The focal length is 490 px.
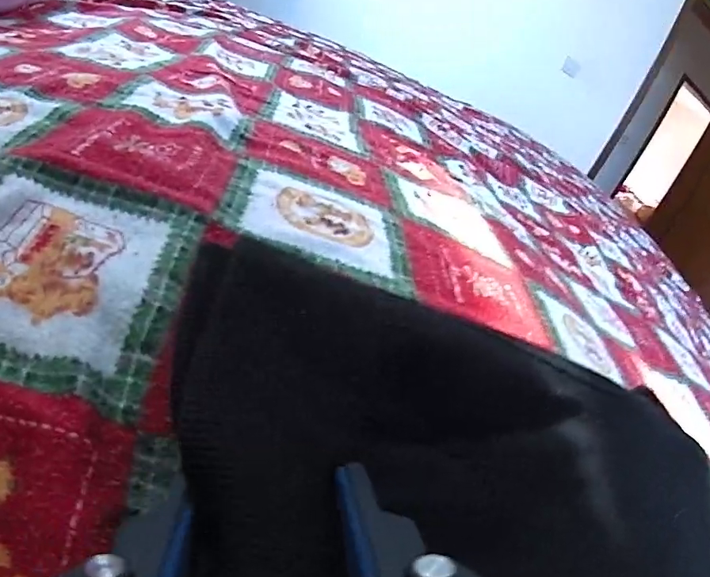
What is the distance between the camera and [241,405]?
0.375 feet

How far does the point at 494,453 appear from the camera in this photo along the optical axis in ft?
0.505

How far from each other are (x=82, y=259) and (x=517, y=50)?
2.523 meters

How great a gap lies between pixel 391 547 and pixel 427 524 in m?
0.047

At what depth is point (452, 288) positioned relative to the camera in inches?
9.73

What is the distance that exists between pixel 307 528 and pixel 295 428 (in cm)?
2.6

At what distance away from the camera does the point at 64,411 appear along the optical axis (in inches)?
4.21

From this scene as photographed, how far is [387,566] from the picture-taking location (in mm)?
78

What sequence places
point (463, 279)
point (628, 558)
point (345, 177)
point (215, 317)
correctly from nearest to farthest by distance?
point (215, 317) → point (628, 558) → point (463, 279) → point (345, 177)

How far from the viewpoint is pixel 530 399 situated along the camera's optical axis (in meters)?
0.173

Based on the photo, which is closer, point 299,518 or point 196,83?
point 299,518

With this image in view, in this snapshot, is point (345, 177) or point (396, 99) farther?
point (396, 99)

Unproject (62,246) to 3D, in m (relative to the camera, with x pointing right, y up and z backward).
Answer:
(-0.097, 0.017, -0.142)

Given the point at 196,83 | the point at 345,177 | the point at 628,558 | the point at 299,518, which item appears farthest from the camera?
the point at 196,83

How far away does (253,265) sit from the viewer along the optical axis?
0.461ft

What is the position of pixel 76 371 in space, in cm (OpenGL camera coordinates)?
(-7.6, -2.1, -11.6)

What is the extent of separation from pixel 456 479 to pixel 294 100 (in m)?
0.397

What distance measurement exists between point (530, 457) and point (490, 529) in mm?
37

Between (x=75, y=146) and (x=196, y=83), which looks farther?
(x=196, y=83)

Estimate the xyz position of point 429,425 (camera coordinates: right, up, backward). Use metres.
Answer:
(0.024, -0.042, -0.146)

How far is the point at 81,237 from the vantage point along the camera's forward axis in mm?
149

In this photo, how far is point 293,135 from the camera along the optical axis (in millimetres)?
335

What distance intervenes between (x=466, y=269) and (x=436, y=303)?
0.204 ft
